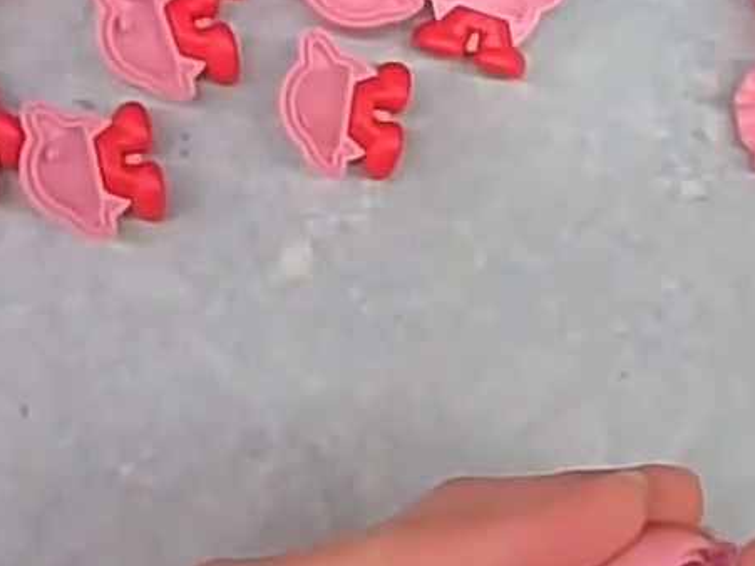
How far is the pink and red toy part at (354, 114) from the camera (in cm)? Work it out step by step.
Edges: (326, 32), (326, 175)
Real size ≈ 3.8 cm
Size in the image = 175 - 32 = 143 px
Focal length ≈ 1190 px
Distance from the camera = focal length · real size / size in the image = 1190 · 3.8 / 143 = 31.6 cm
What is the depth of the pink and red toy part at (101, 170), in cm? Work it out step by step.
Edges: (18, 174), (163, 174)
Real size ≈ 3.8 cm
Size in the image = 163 - 18 = 145 px
Distance from the camera = focal length · real size / size in the image = 1190 · 3.8 / 145 = 31.2 cm
